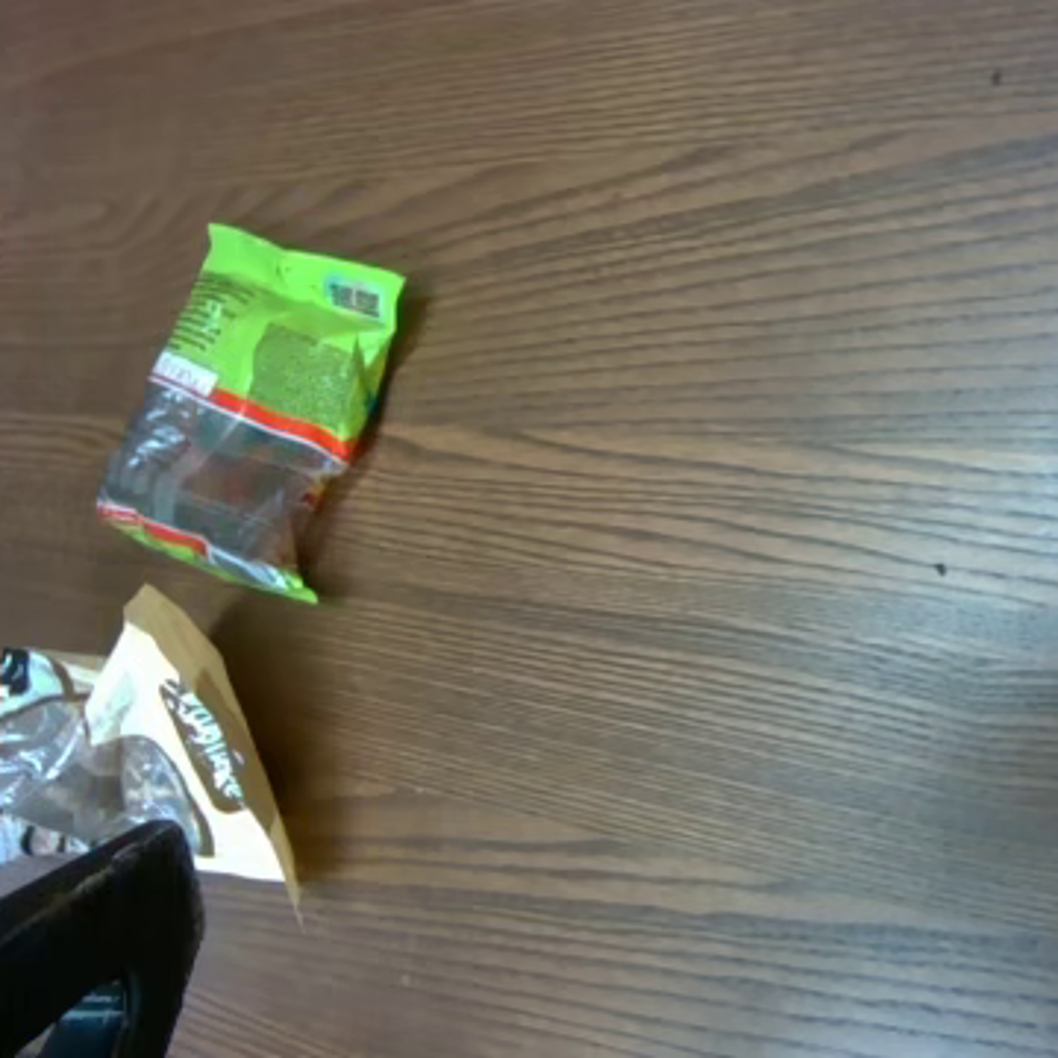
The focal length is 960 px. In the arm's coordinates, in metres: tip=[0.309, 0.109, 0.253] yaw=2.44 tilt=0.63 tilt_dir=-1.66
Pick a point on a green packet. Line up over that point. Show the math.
Green packet: pixel (245, 427)
Where the gripper would land: (939, 675)
Error right in the picture ≈ -0.304 m
Error up in the picture ≈ 0.102 m
Picture right, in the arm's axes = (cos(yaw), sin(yaw)) = (cos(2.44), sin(2.44)) = (-0.764, 0.645)
Picture up, in the arm's axes = (-sin(yaw), cos(yaw)) = (-0.645, -0.764)
Move = error right · picture right + error up · picture up = -0.304 · (-0.764, 0.645) + 0.102 · (-0.645, -0.764) = (0.166, -0.274) m
Goal = tip + move = (0.309, 0.109) + (0.166, -0.274) = (0.475, -0.165) m
Distance to move = √(0.166² + (-0.274)²) = 0.320 m
Lined up before moving (within 0.02 m)? 0.320 ≥ 0.02, so no
